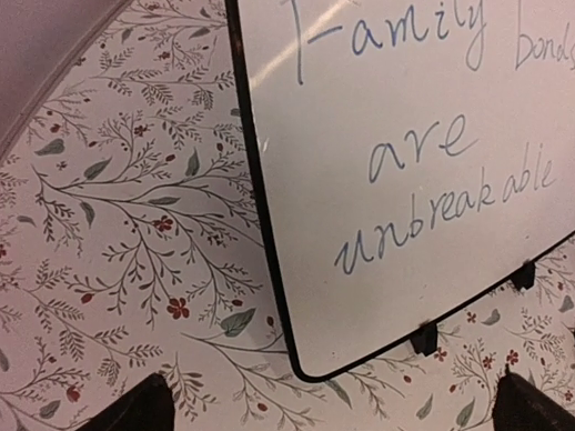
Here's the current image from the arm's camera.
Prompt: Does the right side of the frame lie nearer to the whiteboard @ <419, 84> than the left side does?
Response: yes

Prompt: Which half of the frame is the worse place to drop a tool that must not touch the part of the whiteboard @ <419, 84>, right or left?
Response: right

